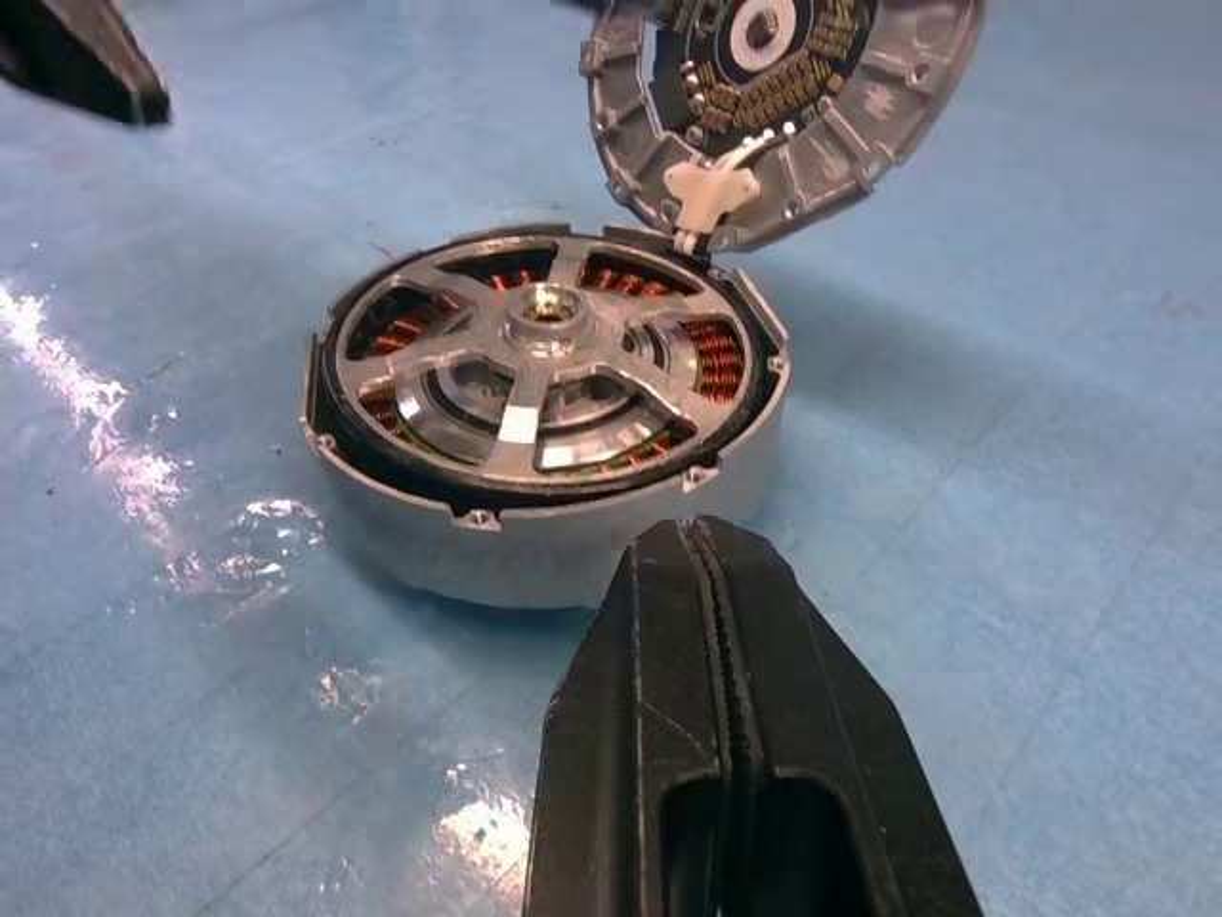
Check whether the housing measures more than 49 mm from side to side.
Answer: Yes.
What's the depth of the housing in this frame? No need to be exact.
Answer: 126 mm.
